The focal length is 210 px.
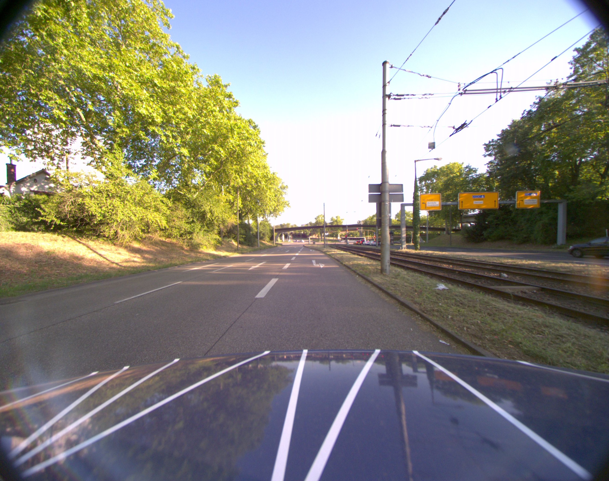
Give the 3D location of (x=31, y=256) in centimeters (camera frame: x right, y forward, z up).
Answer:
(-1372, 1070, -66)

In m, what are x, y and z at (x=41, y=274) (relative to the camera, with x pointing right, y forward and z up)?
(-11.73, 9.49, -1.40)

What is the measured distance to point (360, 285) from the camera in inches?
299

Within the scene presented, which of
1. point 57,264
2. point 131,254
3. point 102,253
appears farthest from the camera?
point 131,254

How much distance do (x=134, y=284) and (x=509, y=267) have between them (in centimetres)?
1835

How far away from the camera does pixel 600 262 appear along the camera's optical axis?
42.9ft

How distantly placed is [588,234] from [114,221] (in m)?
47.9

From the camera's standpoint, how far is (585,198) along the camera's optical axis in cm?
2553

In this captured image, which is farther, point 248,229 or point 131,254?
point 248,229

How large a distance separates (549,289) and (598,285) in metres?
2.02

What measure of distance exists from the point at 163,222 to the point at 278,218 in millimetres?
61394

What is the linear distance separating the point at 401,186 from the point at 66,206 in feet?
66.5

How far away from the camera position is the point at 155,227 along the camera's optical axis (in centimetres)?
1542

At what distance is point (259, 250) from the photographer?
130ft

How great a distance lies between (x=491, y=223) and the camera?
36887 millimetres

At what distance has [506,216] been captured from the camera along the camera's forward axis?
35033 millimetres

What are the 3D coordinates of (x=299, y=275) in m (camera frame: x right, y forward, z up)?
(-0.28, 10.16, -1.55)

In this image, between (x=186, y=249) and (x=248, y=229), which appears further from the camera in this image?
(x=248, y=229)

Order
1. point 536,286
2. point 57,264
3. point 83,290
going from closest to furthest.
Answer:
1. point 536,286
2. point 83,290
3. point 57,264

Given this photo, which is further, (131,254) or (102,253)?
(131,254)

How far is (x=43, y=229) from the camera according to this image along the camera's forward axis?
1641 centimetres

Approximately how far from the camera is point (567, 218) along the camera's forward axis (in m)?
27.0

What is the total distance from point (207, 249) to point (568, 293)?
2811 centimetres
